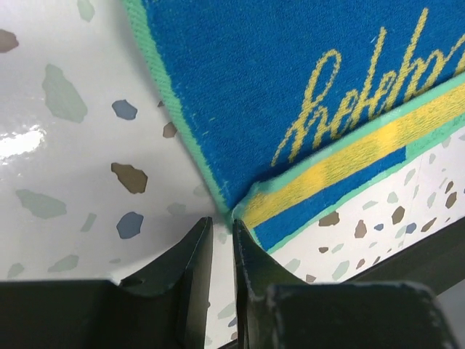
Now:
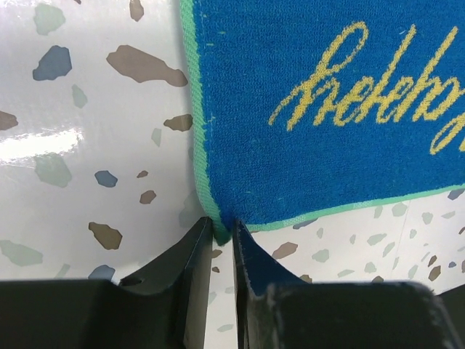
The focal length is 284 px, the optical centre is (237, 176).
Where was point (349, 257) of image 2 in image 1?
[373, 188]
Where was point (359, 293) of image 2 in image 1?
on the gripper
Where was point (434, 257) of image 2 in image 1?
[451, 182]
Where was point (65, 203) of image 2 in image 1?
[83, 142]
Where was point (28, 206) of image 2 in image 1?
[43, 148]
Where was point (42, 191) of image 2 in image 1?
[56, 128]
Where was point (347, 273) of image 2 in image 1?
[371, 204]
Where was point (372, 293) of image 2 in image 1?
on the gripper
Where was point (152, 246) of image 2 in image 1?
[180, 187]
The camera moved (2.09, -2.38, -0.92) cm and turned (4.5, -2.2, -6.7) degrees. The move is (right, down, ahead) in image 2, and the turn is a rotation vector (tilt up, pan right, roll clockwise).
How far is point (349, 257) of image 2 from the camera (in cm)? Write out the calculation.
In image 1: (373, 188)
Lens distortion: small
With the camera's turn undone = (373, 188) rotated by (-4.5, 2.2, 6.7) degrees = (384, 228)
Disparity in x = 384 - 349 = 35 px
Pixels from centre = 384 - 237 = 147 px
Depth = (focal length * move right - pixels from centre * move ahead) / disparity = (284 * 2.09 - 147 * (-0.92)) / 35 = (593.56 - (-135.24)) / 35 = 728.8 / 35 = 20.8 cm
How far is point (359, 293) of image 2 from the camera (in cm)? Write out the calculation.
In image 1: it moves with the camera, so can't triangulate
Depth by eye ≈ 3.3 cm
